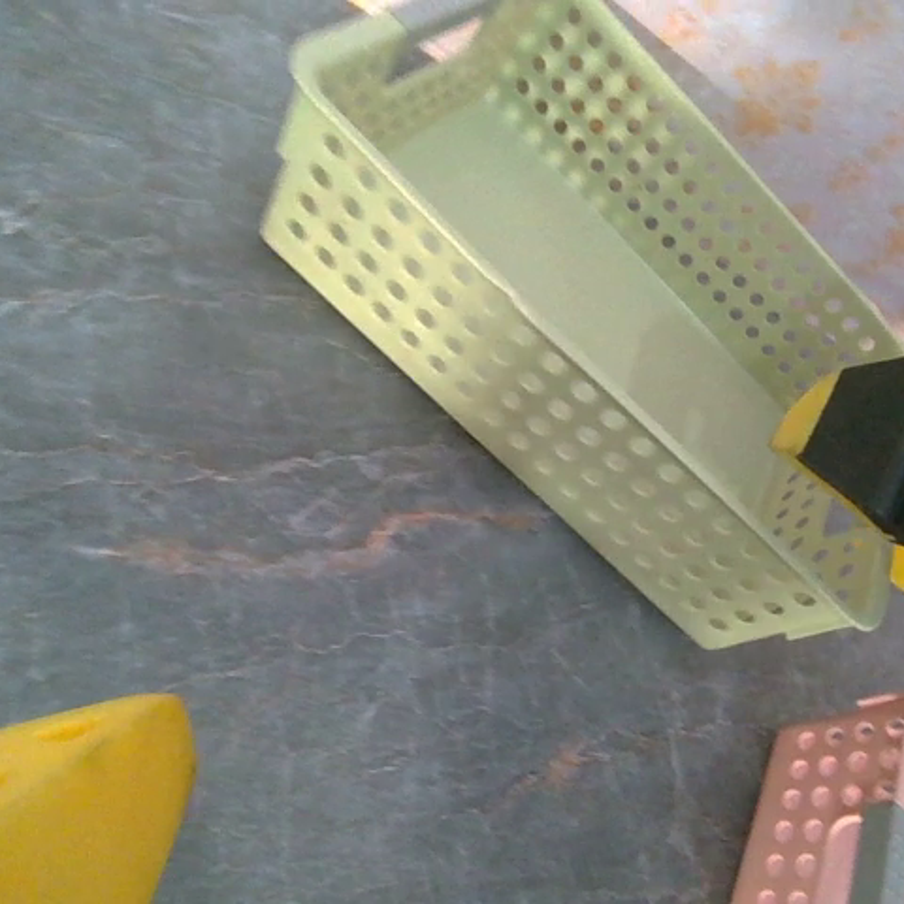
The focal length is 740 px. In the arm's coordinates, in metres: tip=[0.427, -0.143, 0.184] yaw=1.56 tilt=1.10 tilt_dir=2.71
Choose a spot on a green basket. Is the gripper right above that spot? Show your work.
Green basket: pixel (522, 211)
Where the gripper would land: (199, 799)
Gap right in the picture: about 0.102 m
Gap up in the picture: about 0.287 m
Picture right, in the arm's axes = (cos(yaw), sin(yaw)) = (cos(1.56), sin(1.56)) = (0.011, 1.000)
Picture up, in the arm's axes = (-sin(yaw), cos(yaw)) = (-1.000, 0.011)
Move = gap right * picture right + gap up * picture up = 0.102 * (0.011, 1.000) + 0.287 * (-1.000, 0.011) = (-0.286, 0.105) m
Target = tip + move = (0.427, -0.143) + (-0.286, 0.105) = (0.141, -0.038) m
Distance to move = sqrt((-0.286)^2 + 0.105^2) = 0.305 m
Lined up (within 0.02 m)? 0.305 >= 0.02, so no
